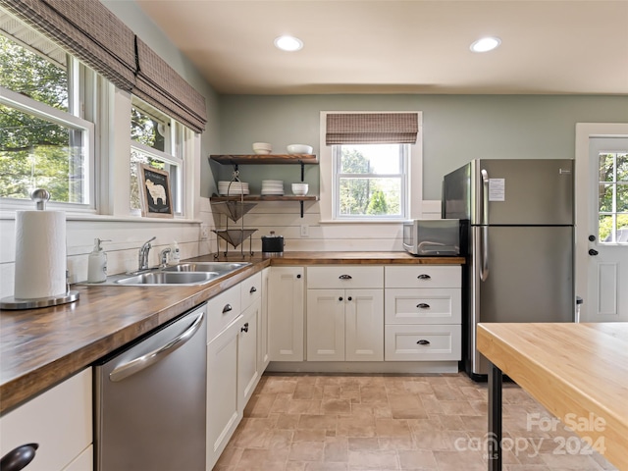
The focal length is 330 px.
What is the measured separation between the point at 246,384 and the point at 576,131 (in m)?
3.55

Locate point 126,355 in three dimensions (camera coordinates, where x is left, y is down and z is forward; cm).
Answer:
(45, 29, 80)

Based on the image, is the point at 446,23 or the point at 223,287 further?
the point at 446,23

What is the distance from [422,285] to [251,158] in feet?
5.69

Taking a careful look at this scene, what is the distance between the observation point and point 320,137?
3.13 metres

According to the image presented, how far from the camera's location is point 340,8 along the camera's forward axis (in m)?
1.89

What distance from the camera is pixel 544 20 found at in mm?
2004

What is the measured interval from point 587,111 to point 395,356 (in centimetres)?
289

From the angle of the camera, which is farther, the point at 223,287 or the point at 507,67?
the point at 507,67

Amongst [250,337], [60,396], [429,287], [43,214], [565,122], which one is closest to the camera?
[60,396]

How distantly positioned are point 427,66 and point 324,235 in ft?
5.33

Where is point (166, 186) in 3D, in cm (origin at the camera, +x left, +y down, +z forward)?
(97, -32, 219)

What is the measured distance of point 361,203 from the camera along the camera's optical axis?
321 centimetres

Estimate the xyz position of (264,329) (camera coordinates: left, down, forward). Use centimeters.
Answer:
(35, 66, 237)

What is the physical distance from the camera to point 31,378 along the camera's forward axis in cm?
55

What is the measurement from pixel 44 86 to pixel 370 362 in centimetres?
251

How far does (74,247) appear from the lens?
1.41 m

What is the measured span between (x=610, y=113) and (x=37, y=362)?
4341mm

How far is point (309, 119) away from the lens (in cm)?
313

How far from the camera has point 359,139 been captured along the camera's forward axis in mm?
3080

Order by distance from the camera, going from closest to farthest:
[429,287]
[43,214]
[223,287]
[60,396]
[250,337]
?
[60,396], [43,214], [223,287], [250,337], [429,287]

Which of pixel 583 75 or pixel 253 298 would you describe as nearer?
pixel 253 298

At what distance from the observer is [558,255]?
2377mm
